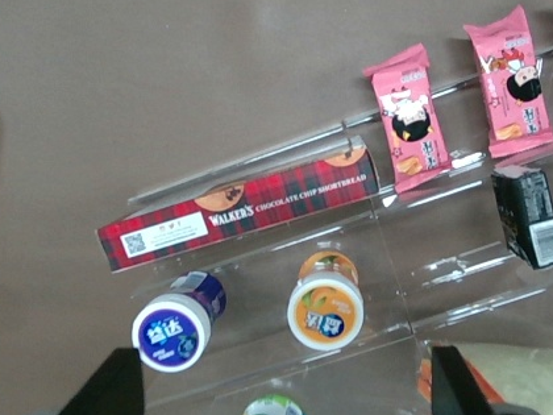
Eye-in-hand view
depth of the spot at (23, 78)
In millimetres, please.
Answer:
547
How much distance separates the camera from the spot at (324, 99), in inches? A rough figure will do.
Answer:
20
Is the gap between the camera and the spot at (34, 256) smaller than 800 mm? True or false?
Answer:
true
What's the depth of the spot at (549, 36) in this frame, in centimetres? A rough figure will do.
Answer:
47
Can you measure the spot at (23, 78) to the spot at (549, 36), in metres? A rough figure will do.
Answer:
0.54
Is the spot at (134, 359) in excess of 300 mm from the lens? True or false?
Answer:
false
